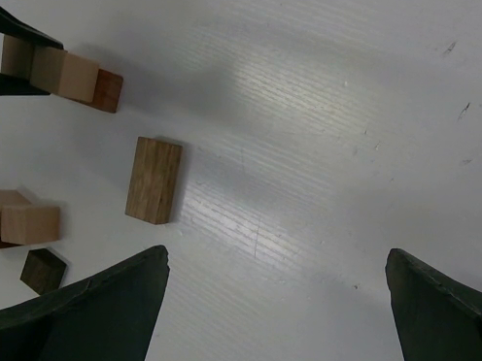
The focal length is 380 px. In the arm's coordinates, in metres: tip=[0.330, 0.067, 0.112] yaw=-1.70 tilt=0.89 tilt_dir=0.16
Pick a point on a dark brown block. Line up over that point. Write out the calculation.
Dark brown block: pixel (43, 271)
Going straight down, the gripper lands at: (336, 232)
Offset right in the image ≈ -0.245 m
Offset up in the image ≈ -0.039 m
Image right, in the arm's axes = (cos(yaw), sin(yaw)) = (cos(-1.70), sin(-1.70)) = (-0.129, -0.992)
Image up, in the arm's axes = (-sin(yaw), cos(yaw)) = (0.992, -0.129)
Move = offset right · image right + offset up · image up = -0.245 · (-0.129, -0.992) + (-0.039) · (0.992, -0.129) = (-0.007, 0.248) m
New position = tip + move = (0.330, 0.067) + (-0.007, 0.248) = (0.323, 0.315) m
Length of the move = √((-0.007)² + 0.248²) = 0.248 m
Lined up before the move (within 0.02 m)? 0.248 ≥ 0.02, so no
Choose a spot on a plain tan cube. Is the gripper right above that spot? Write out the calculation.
Plain tan cube: pixel (30, 224)
Going straight down, the gripper lands at: (336, 232)
Offset right in the image ≈ -0.242 m
Offset up in the image ≈ 0.001 m
Image right, in the arm's axes = (cos(yaw), sin(yaw)) = (cos(-1.70), sin(-1.70)) = (-0.129, -0.992)
Image up, in the arm's axes = (-sin(yaw), cos(yaw)) = (0.992, -0.129)
Move = offset right · image right + offset up · image up = -0.242 · (-0.129, -0.992) + 0.001 · (0.992, -0.129) = (0.032, 0.240) m
New position = tip + move = (0.330, 0.067) + (0.032, 0.240) = (0.362, 0.307) m
Length of the move = √(0.032² + 0.240²) = 0.242 m
Lined up (within 0.02 m)? 0.242 ≥ 0.02, so no
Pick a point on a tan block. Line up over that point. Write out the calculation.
Tan block: pixel (60, 72)
Going straight down, the gripper lands at: (336, 232)
Offset right in the image ≈ -0.178 m
Offset up in the image ≈ 0.107 m
Image right, in the arm's axes = (cos(yaw), sin(yaw)) = (cos(-1.70), sin(-1.70)) = (-0.129, -0.992)
Image up, in the arm's axes = (-sin(yaw), cos(yaw)) = (0.992, -0.129)
Move = offset right · image right + offset up · image up = -0.178 · (-0.129, -0.992) + 0.107 · (0.992, -0.129) = (0.129, 0.163) m
New position = tip + move = (0.330, 0.067) + (0.129, 0.163) = (0.459, 0.230) m
Length of the move = √(0.129² + 0.163²) = 0.208 m
Lined up before the move (within 0.02 m)? 0.208 ≥ 0.02, so no
